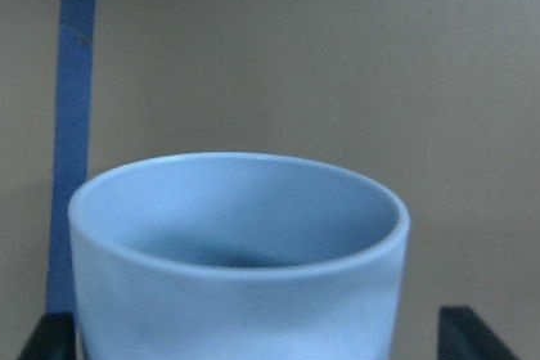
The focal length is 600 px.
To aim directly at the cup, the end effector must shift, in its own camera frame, up.
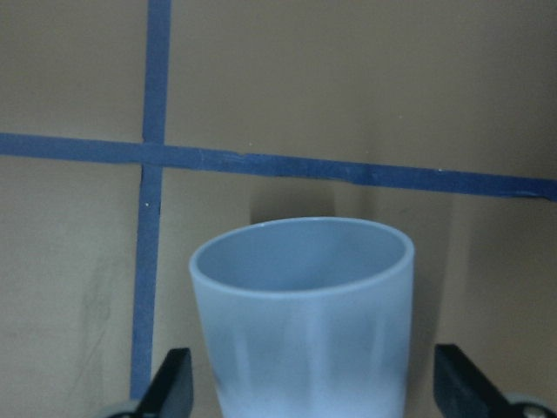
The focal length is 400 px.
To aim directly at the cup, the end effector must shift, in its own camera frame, up.
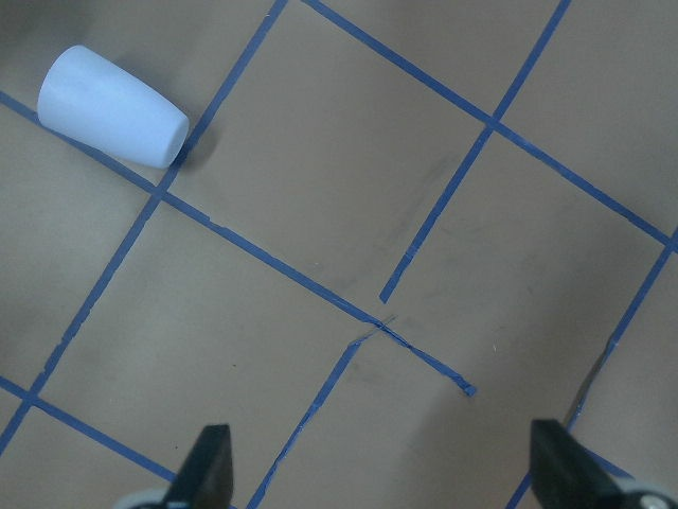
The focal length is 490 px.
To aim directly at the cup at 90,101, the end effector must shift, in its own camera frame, up.
